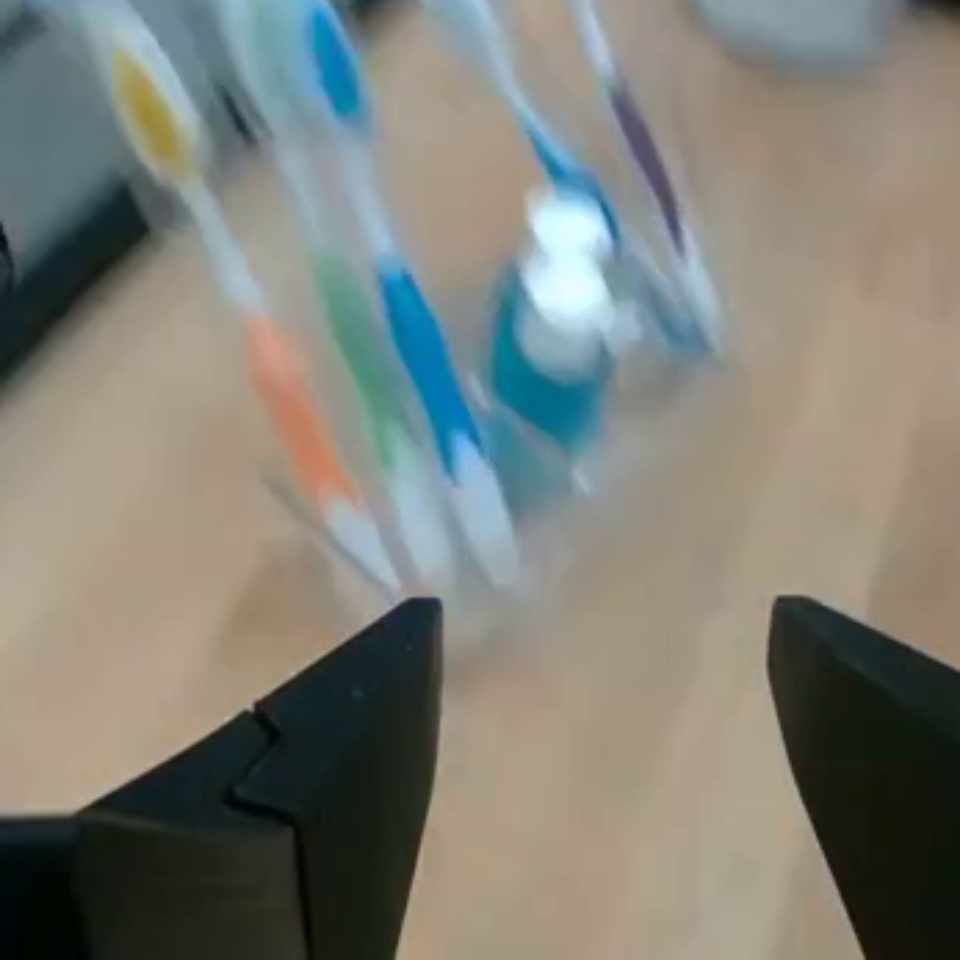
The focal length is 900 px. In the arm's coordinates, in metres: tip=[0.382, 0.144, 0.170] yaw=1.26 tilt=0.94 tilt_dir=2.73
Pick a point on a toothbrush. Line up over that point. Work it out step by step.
Toothbrush: pixel (244, 17)
Going straight down, the gripper lands at: (481, 873)
Error right in the picture: about -0.063 m
Error up in the picture: about 0.129 m
Picture right, in the arm's axes = (cos(yaw), sin(yaw)) = (cos(1.26), sin(1.26)) = (0.306, 0.952)
Picture up, in the arm's axes = (-sin(yaw), cos(yaw)) = (-0.952, 0.306)
Move = error right * picture right + error up * picture up = -0.063 * (0.306, 0.952) + 0.129 * (-0.952, 0.306) = (-0.142, -0.021) m
Target = tip + move = (0.382, 0.144) + (-0.142, -0.021) = (0.240, 0.123) m
Length of the move = sqrt((-0.142)^2 + (-0.021)^2) = 0.144 m
Lined up before the move (within 0.02 m)? 0.144 >= 0.02, so no
